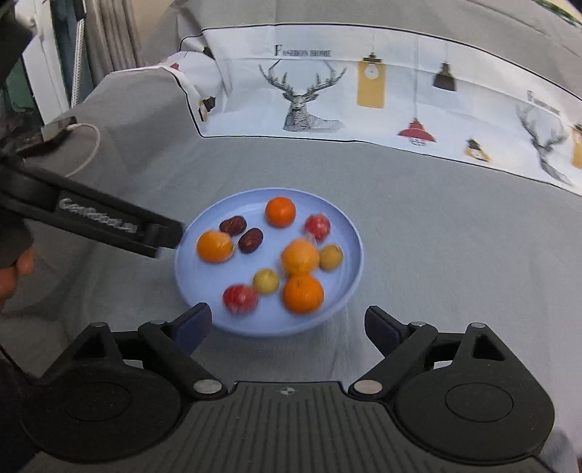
1. Would the point at 130,44 be more than 50 cm from the camera in this shot? Write 1 for yes and 0 for no.
1
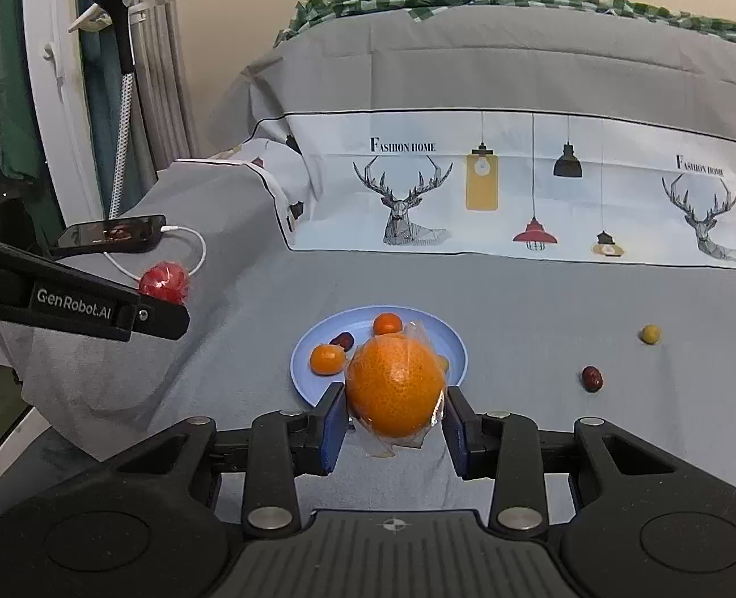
2. Would the point at 593,357 be more than 66 cm from the camera in this shot? Write 1 for yes and 0 for no.
0
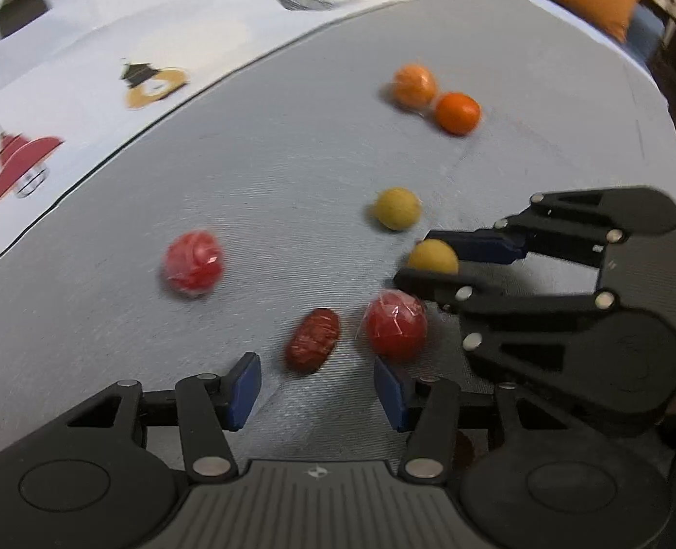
3. Would the point at 465,207 be more than 10 cm from the camera in this shot? Write 1 for yes and 0 for no.
1
